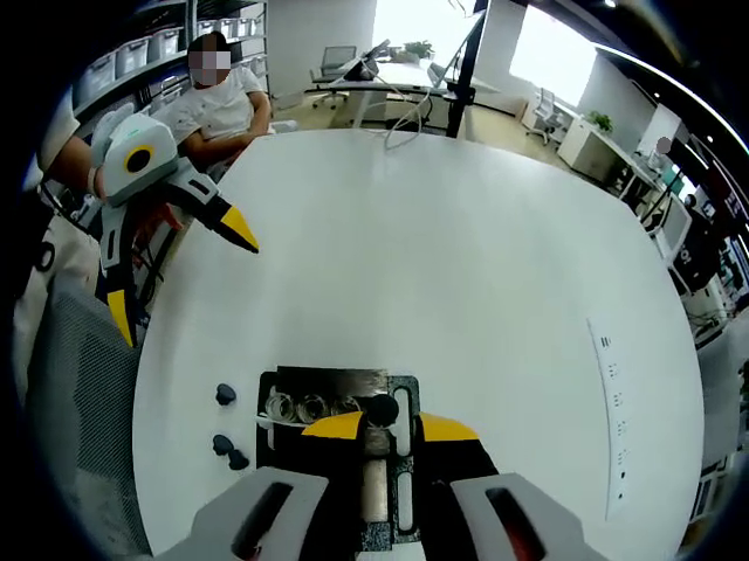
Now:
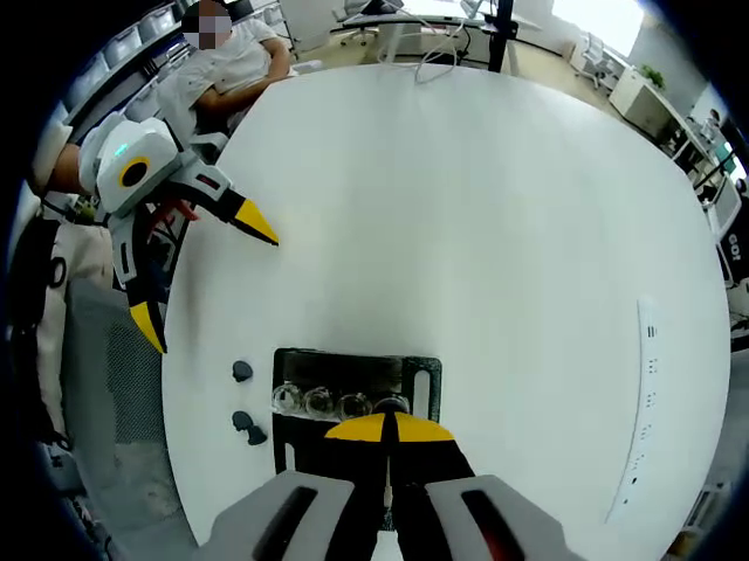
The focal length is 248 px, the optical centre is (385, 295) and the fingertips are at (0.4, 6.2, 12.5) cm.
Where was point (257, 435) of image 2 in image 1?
[238, 458]
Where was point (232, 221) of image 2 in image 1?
[216, 227]
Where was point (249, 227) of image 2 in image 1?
[233, 232]
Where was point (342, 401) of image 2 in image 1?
[334, 406]
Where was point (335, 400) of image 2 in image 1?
[329, 405]
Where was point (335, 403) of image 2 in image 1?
[329, 408]
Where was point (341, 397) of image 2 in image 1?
[333, 403]
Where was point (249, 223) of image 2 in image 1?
[234, 228]
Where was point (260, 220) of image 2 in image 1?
[244, 227]
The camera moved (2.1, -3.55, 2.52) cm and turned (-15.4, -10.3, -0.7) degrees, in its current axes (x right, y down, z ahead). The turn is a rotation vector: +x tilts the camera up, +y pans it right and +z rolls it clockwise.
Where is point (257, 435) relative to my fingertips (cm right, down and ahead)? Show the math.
In image 1: (238, 458)
Lens distortion: too large to triangulate
Depth ≈ 17.2 cm
Right of the camera ≈ -11.2 cm
Down from the camera ≈ 12.4 cm
From the fingertips = (right, down, depth) - fingertips = (-11.2, 12.4, 17.2) - (0.4, 6.2, 12.5) = (-11.6, 6.2, 4.7) cm
Would the fingertips close on that exact spot? no
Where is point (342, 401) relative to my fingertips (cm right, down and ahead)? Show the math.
In image 1: (334, 406)
Lens distortion: small
Corrected for the turn = (334, 406) rotated by (15.4, 10.3, 0.7) degrees = (381, 331)
Parallax in y = 331 - 401 = -70 px
Pixels from centre = 331 - 295 = 36 px
Depth = (focal length · move down - pixels from centre · move ahead) / parallax = (248 · (-3.55) - 36 · 2.52) / (-70) = (-880.4 - 90.72) / (-70) = -971.12 / (-70) = 13.9 cm
Right of the camera ≈ -2.6 cm
Down from the camera ≈ 6.4 cm
From the fingertips = (right, down, depth) - fingertips = (-2.6, 6.4, 13.9) - (0.4, 6.2, 12.5) = (-3.0, 0.2, 1.4) cm
Would the fingertips close on that exact spot? maybe
